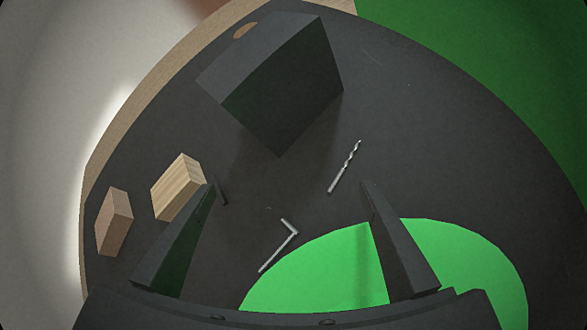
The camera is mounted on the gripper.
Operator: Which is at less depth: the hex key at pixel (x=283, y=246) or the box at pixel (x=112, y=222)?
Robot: the hex key
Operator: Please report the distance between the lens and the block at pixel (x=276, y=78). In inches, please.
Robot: ~5.6 in
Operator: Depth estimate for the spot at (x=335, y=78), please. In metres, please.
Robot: ~0.185 m
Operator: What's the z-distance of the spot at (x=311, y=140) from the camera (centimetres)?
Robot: ~19.7 cm
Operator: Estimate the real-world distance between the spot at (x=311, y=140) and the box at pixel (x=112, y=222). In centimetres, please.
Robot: ~33.7 cm
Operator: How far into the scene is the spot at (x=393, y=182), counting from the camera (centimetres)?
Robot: ~15.4 cm
